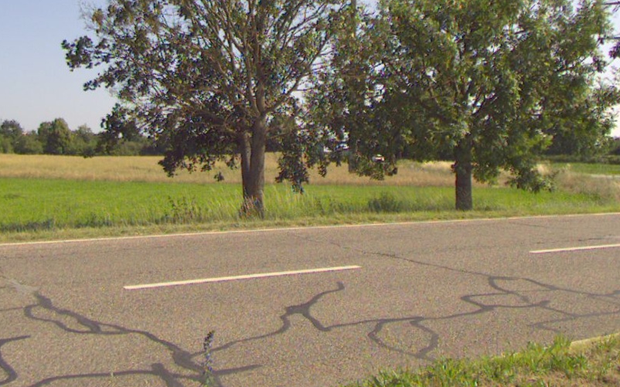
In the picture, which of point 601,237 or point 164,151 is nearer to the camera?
point 601,237

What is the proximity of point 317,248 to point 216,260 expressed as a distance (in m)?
1.65

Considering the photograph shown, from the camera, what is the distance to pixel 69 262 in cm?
813

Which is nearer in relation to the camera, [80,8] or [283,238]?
[283,238]

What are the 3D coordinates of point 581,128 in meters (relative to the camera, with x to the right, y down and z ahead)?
(7.10, -1.69, 21.40)

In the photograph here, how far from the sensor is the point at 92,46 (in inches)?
620

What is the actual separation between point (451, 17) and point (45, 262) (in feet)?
41.8

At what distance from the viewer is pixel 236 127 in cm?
1623

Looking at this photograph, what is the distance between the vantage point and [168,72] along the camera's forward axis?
53.9ft

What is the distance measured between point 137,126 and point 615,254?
9.39 meters

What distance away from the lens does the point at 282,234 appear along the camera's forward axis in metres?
11.1

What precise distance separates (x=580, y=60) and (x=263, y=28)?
26.1ft

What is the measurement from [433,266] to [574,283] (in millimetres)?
1474

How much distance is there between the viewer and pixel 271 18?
60.0ft

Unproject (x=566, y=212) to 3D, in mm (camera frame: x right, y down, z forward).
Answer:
(4935, 328, 15863)

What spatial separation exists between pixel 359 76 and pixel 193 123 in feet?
14.6

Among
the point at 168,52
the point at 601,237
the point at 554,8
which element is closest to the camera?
the point at 601,237

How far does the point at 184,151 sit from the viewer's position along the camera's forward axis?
15.5 meters

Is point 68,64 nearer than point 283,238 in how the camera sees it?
No

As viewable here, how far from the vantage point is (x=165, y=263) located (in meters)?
8.40

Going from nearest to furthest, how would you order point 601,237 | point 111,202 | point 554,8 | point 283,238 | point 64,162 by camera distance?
point 283,238 → point 601,237 → point 554,8 → point 111,202 → point 64,162

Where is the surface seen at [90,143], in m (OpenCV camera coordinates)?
(-4.44, -0.96, 14.93)

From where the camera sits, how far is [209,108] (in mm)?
15260
